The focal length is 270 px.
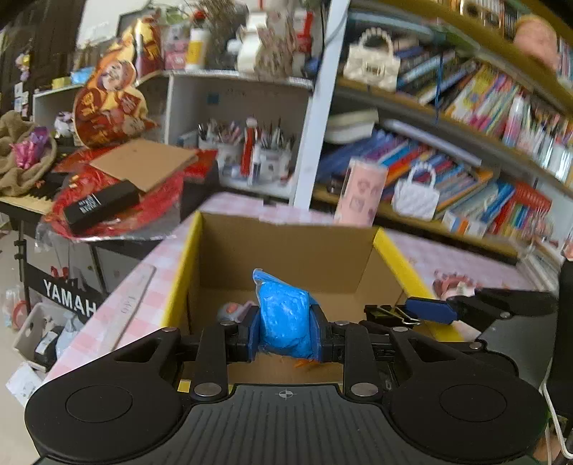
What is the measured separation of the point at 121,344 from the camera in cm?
25.3

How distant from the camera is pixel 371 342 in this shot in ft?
0.302

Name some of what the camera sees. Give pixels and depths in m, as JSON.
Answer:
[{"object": "pink checked table", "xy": [156, 298], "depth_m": 0.329}, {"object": "blue plastic packet", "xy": [284, 316], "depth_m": 0.136}, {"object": "cluttered side table", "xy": [156, 210], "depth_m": 0.473}, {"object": "open yellow cardboard box", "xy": [186, 271], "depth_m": 0.231}]

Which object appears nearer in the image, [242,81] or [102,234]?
[102,234]

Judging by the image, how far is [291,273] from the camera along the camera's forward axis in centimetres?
37.5

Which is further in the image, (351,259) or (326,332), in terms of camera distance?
(351,259)

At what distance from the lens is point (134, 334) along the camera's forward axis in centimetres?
27.1

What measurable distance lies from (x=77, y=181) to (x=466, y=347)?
0.756m

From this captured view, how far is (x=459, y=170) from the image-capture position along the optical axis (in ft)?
2.071

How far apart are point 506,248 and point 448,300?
2.461 ft

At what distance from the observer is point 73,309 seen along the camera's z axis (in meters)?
0.741

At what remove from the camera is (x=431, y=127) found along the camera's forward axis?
62.6cm

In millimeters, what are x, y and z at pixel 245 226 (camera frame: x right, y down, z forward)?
(-52, -26, 329)

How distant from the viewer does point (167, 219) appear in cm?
46.1

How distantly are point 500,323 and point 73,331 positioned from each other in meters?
1.190

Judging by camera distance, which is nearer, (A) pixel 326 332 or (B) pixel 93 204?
(A) pixel 326 332

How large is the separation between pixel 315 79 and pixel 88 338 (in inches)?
24.78

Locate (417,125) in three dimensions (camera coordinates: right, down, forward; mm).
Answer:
(361, -339, 625)
